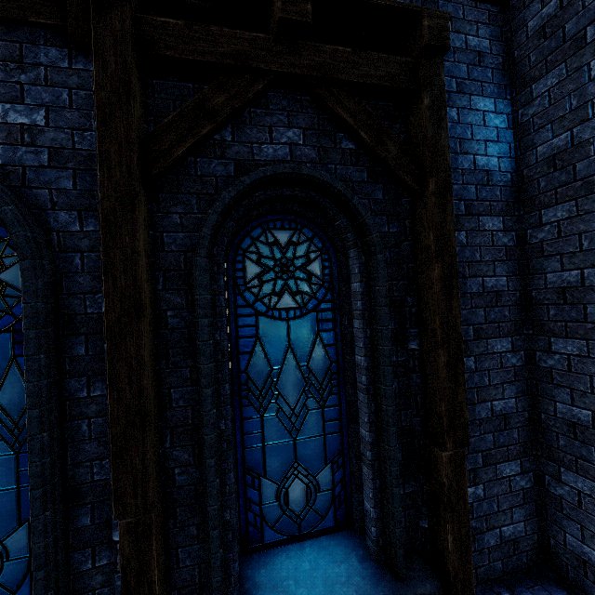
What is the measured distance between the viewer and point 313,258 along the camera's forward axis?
3523 mm

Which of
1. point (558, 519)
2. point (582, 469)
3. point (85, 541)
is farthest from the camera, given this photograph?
point (558, 519)

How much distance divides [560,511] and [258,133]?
17.9 ft

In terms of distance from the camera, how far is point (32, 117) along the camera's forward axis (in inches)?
100.0

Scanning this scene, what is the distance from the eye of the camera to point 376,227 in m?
3.03

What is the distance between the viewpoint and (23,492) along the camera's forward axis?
277cm

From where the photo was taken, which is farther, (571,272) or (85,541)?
(571,272)

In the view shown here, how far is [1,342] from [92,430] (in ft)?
4.06

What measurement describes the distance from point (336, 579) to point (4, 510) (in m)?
3.20

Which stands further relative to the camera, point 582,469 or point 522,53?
point 522,53

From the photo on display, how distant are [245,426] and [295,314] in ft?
4.40

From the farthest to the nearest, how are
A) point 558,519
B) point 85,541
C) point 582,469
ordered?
point 558,519 > point 582,469 > point 85,541

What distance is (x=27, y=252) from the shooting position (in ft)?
7.43

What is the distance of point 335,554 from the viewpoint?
3219mm

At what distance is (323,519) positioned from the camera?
345 centimetres

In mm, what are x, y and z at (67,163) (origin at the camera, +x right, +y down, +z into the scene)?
(-2003, -1169, 2590)

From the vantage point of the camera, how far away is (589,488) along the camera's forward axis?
125 inches

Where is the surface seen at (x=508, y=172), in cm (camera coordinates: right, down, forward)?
(266, -158, 376)

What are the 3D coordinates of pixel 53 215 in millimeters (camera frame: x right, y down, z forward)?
(-2094, -706, 2553)

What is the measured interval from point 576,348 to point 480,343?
0.91 metres

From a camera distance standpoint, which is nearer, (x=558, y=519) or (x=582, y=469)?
(x=582, y=469)

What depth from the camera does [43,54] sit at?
257cm

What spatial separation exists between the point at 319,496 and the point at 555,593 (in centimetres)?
283
